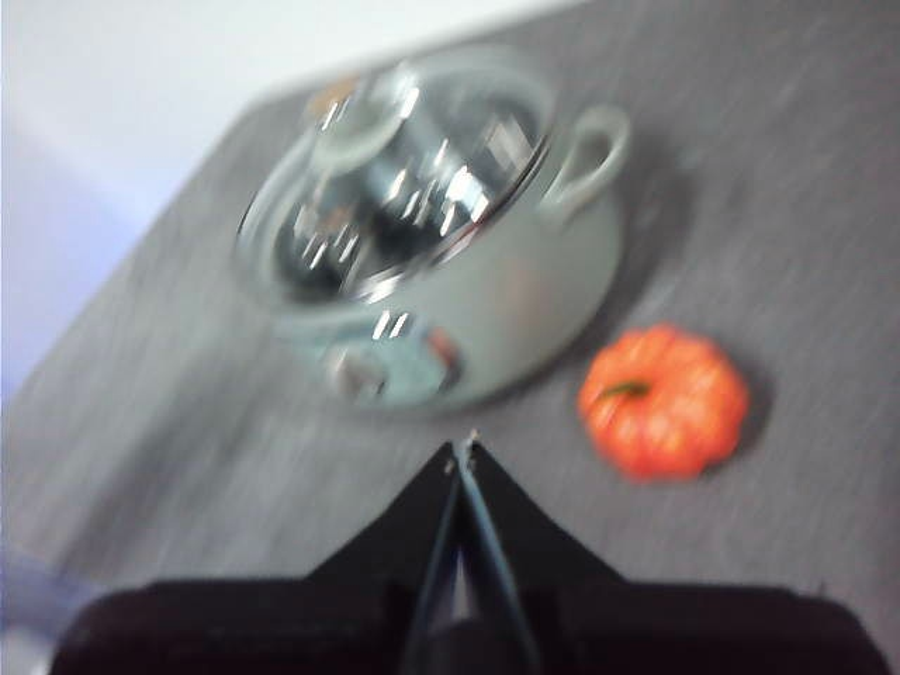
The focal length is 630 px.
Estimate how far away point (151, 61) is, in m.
1.010
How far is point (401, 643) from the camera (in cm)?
6.7
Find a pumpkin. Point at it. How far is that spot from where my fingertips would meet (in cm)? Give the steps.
Where the fingertips would meet: at (460, 457), depth ≈ 13.4 cm
Pumpkin: at (664, 401), depth ≈ 31.7 cm
Ahead = object depth − fingertip depth = 31.7 − 13.4 = 18.3 cm
Right of the fingertips ≈ 10.1 cm
Down from the fingertips ≈ 0.7 cm
Distance = √(ahead² + right² + down²) = √(18.3² + 10.1² + 0.7²) = 20.9 cm
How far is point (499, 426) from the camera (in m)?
0.418
